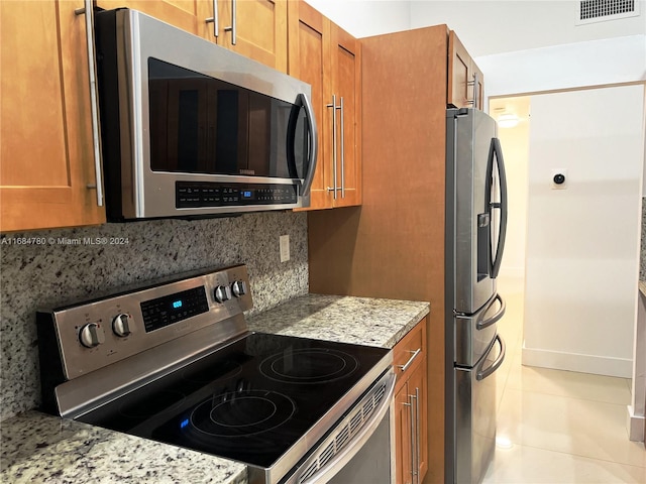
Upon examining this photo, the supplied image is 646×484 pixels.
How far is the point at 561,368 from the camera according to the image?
3818 millimetres

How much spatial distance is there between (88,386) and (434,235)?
1477mm

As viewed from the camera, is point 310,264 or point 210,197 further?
point 310,264

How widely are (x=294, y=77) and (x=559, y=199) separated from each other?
111 inches

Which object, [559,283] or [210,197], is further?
[559,283]

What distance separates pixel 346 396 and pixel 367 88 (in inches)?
56.7

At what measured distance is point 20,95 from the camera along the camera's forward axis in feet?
2.66

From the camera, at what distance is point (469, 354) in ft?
6.95

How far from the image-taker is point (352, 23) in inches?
105

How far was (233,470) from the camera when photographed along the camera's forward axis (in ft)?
2.97

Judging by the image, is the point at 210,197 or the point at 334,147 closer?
the point at 210,197

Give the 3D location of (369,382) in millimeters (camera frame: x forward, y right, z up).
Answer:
(1431, 138, -415)

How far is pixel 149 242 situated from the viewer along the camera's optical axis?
1500mm

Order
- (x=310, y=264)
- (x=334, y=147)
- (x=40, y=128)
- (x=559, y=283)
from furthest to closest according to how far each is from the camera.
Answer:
(x=559, y=283), (x=310, y=264), (x=334, y=147), (x=40, y=128)

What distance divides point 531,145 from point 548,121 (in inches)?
8.2

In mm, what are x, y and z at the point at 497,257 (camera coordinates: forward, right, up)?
(2252, 809, -73)

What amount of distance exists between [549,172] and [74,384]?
11.7ft

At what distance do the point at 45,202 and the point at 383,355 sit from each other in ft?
3.50

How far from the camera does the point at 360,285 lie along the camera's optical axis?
91.7 inches

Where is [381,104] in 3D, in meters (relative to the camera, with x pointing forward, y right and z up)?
(2.17, 0.26, 0.62)

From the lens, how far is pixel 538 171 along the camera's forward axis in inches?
148

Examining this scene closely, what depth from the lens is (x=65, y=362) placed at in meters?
1.12

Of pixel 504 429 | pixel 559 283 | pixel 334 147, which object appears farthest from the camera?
pixel 559 283
